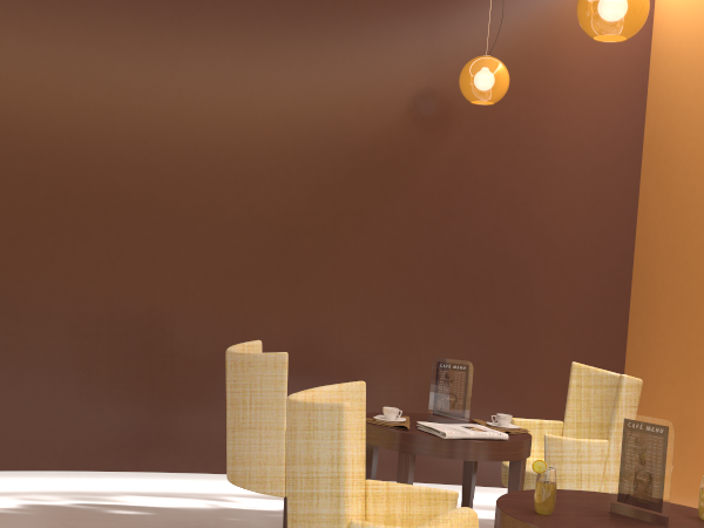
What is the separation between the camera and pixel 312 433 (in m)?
3.09

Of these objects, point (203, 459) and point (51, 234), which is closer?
point (51, 234)

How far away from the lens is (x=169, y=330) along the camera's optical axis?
6.29m

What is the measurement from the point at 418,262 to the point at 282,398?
2.27m

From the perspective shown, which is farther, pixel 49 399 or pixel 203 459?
pixel 203 459

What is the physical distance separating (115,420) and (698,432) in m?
3.39

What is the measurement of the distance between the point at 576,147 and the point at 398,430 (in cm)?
286

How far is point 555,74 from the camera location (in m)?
6.99

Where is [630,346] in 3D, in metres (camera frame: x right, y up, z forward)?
(1.84, -0.55, 7.03)

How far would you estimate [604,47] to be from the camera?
706 centimetres

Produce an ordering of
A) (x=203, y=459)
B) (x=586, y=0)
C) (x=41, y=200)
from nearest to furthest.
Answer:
(x=586, y=0), (x=41, y=200), (x=203, y=459)

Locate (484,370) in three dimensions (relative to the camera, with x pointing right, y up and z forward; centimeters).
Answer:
(86, -69, 690)

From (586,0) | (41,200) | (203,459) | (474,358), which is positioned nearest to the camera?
(586,0)

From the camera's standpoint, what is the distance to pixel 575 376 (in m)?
6.03

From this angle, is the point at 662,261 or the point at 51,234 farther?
the point at 662,261

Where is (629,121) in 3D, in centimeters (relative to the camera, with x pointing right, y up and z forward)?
(185, 95, 709)

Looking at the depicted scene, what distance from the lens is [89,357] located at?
6.09m

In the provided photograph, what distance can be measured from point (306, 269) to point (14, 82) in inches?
82.8

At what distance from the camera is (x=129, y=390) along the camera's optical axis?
20.3 feet

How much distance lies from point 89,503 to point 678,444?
11.3ft

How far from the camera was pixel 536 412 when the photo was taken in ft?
22.9

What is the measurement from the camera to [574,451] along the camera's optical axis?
17.5ft

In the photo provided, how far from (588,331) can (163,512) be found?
10.1 ft
